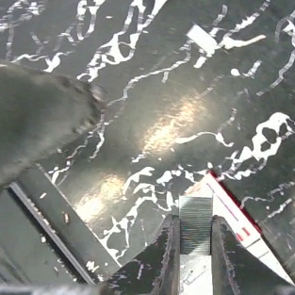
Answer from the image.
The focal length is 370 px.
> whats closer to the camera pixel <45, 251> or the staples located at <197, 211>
The staples located at <197, 211> is closer to the camera.
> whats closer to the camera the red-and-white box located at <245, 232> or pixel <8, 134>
Pixel <8, 134> is closer to the camera.
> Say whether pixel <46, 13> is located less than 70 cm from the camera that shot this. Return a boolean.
True
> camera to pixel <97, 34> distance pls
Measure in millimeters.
It's roughly 367 mm from the lens.
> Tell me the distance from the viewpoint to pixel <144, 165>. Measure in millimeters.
Close to 342 mm.
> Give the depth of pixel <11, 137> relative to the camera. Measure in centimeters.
It's about 14.5 cm away.
